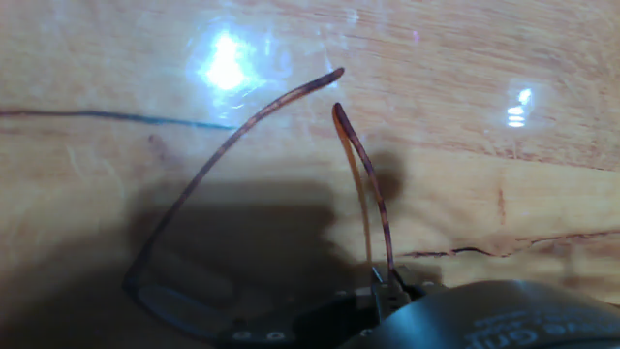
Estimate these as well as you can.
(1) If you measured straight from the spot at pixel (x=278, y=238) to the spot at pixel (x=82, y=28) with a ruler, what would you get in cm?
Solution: 13.0 centimetres
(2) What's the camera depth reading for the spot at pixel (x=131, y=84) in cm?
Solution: That's 19.8 centimetres.
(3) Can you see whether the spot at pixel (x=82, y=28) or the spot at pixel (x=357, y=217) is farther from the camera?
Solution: The spot at pixel (x=357, y=217) is further.
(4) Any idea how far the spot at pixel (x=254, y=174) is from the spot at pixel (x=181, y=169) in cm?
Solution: Just about 3.4 centimetres.
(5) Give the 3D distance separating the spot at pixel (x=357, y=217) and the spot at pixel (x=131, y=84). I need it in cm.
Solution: Around 12.6 centimetres, point to point.
